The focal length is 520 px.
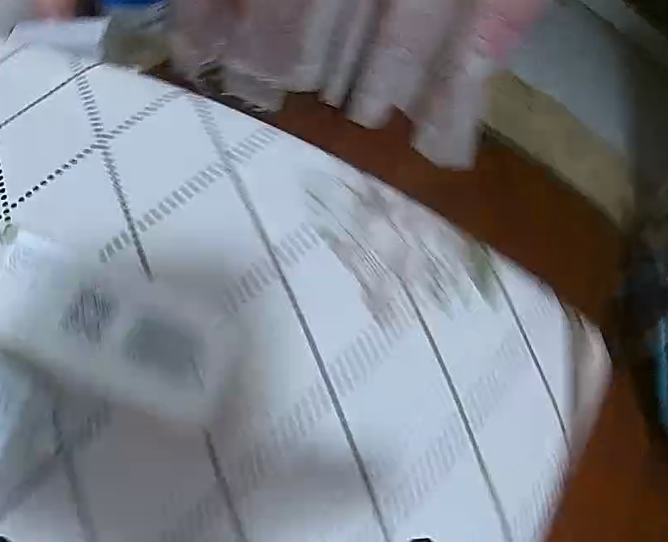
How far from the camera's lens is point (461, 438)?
0.227 m

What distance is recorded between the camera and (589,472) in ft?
2.447

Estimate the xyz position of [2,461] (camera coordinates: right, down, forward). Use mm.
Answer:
(-132, 73, 166)

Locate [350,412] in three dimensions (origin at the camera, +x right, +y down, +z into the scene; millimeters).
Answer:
(8, 60, 217)

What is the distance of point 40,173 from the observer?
0.771ft

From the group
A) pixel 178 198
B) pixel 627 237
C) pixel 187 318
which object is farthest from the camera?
pixel 627 237

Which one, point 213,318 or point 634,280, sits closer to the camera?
point 213,318

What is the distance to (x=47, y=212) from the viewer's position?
0.225 metres

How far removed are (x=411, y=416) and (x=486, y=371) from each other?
0.050m

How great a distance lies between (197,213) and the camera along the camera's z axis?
0.801 ft

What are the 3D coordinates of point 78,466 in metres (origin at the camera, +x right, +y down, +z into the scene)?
(-0.100, 0.075, 0.175)

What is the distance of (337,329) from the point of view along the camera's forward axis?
0.234 metres

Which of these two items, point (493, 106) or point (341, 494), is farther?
point (493, 106)

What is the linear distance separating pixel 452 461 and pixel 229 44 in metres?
0.792

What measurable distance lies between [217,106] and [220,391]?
0.166 m

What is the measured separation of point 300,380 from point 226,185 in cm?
10.6

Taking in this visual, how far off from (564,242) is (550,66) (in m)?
0.661

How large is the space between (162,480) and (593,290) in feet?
3.100

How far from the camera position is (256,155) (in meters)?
0.271

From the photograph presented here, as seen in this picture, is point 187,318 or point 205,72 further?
point 205,72

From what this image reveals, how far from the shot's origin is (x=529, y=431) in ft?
0.788

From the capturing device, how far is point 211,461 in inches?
7.52

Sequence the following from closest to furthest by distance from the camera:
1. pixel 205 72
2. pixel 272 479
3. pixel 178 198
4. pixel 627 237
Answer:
1. pixel 272 479
2. pixel 178 198
3. pixel 205 72
4. pixel 627 237
